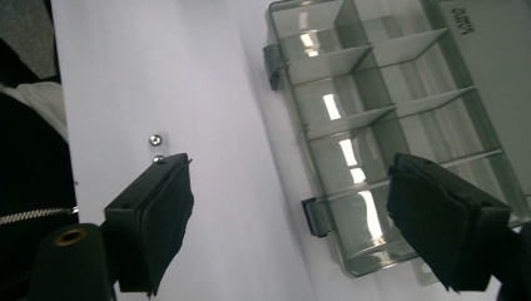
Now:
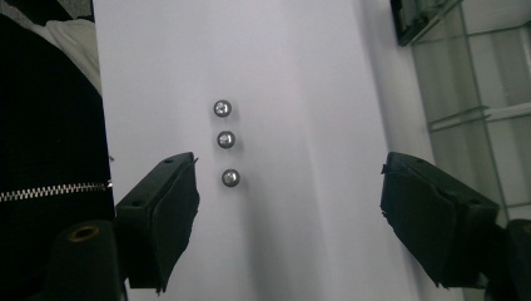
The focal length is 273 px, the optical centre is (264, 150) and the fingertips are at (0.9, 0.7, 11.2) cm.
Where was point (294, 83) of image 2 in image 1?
[207, 119]
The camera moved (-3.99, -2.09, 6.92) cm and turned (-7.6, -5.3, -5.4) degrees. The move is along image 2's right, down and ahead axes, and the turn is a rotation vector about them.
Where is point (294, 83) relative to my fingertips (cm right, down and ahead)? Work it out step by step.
Match in image 1: (207, 119)
Lens distortion: small
Without the rotation = (207, 119) rotated by (7.6, 5.3, 5.4) degrees = (237, 78)
Disparity in x = 237 - 294 = -57 px
Pixels from centre = 237 - 264 = -27 px
Depth = (focal length * move right - pixels from centre * move ahead) / disparity = (273 * (-3.99) - (-27) * 6.92) / (-57) = (-1089.27 - (-186.84)) / (-57) = -902.43 / (-57) = 15.8 cm
Right of the camera = (x - centre x) * depth / focal length = (294 - 264) * 15.8 / 273 = 1.7 cm
Down from the camera = (y - centre y) * depth / focal length = (83 - 150) * 15.8 / 273 = -3.9 cm
From the fingertips = (right, down, depth) - fingertips = (1.7, -3.9, 15.8) - (0.9, 0.7, 11.2) = (0.8, -4.6, 4.6) cm
Would closing now pinch that exact spot? no
